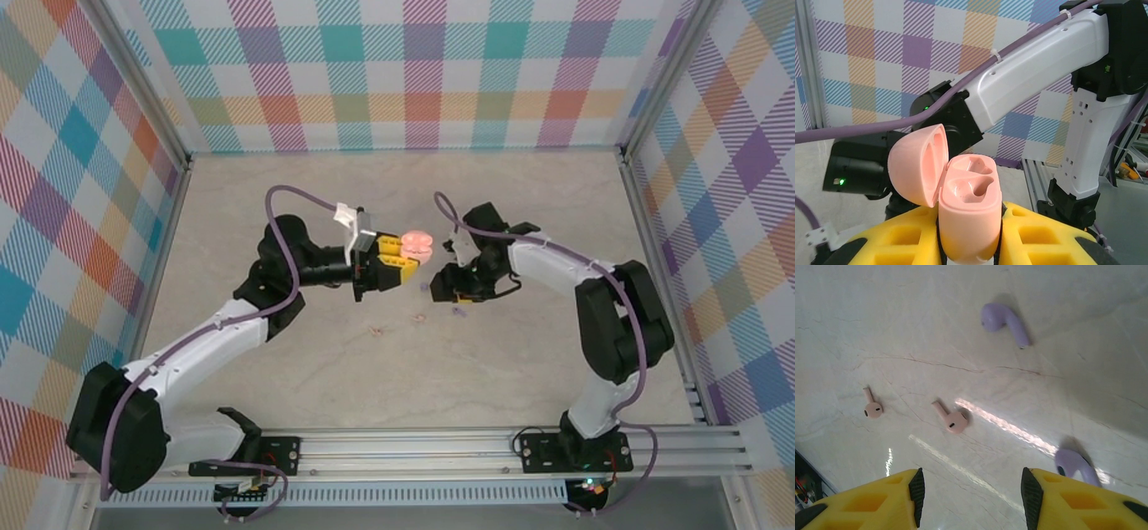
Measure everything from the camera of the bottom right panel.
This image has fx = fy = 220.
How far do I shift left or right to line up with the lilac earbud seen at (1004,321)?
right: 1.8 cm
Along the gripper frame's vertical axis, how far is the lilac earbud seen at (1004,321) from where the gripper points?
up: 5.8 cm
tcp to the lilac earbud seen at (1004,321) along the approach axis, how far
5.6 cm
